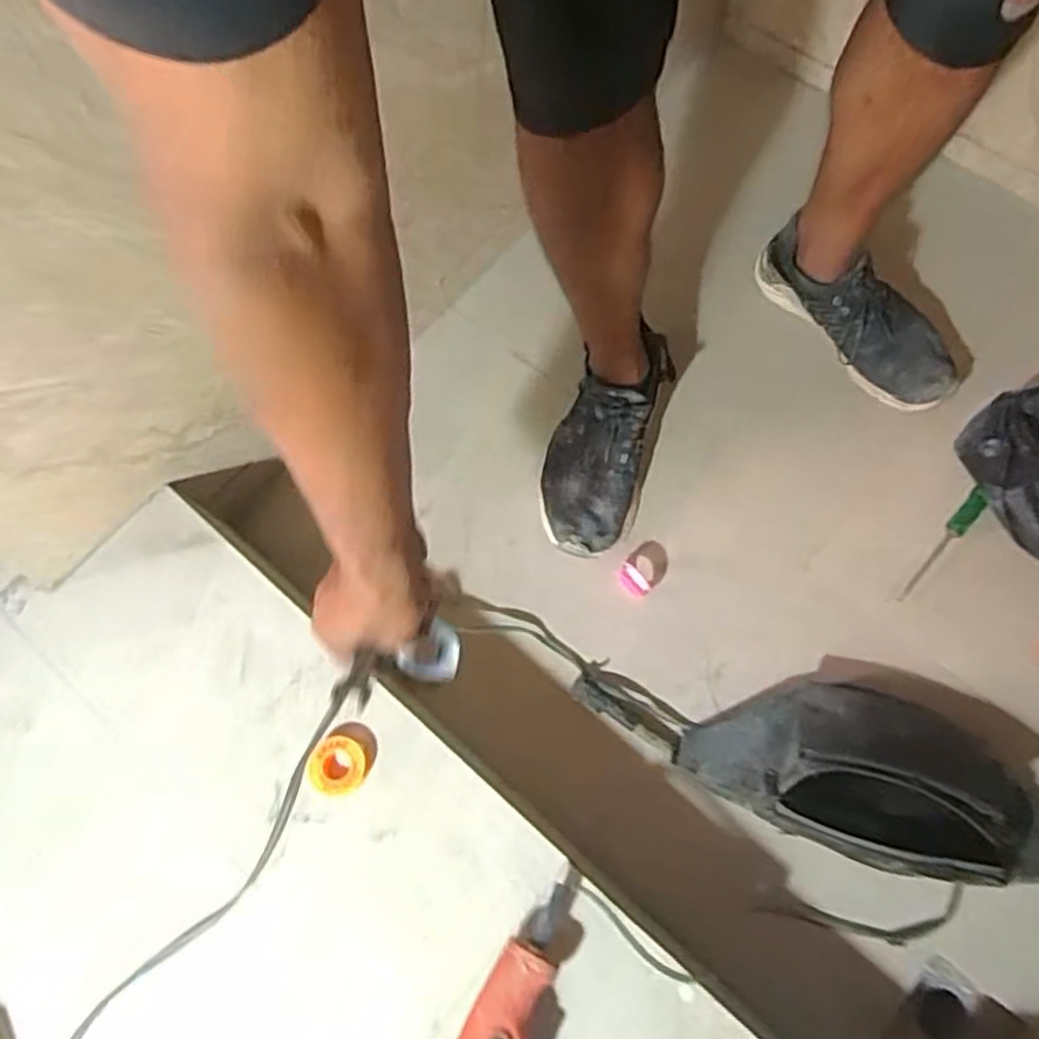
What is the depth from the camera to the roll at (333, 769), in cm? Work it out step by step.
Opposite edges: (333, 733), (333, 797)
True size across the view ≈ 6.0 cm
Apparent size = 797 - 733 = 64 px
Focal length ≈ 780 px
Distance from the camera = focal length · true size / apparent size = 780 · 6.0 / 64 = 73.1 cm
